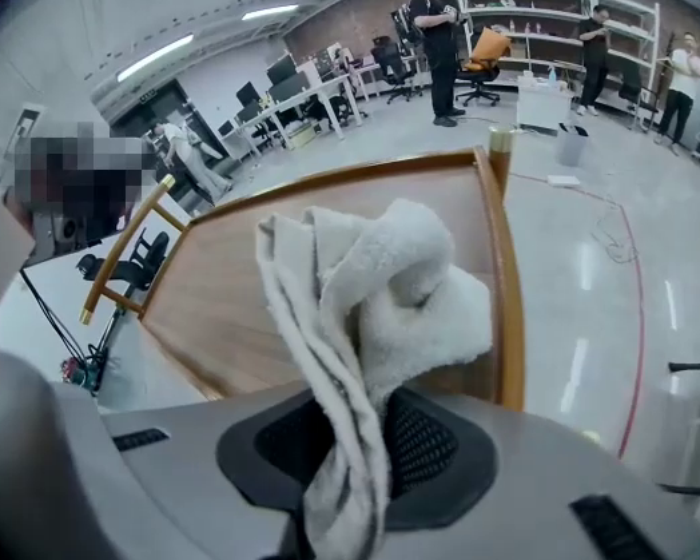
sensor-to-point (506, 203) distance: 90.8 cm.
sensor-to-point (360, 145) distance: 207.6 cm.
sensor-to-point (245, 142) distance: 409.3 cm.
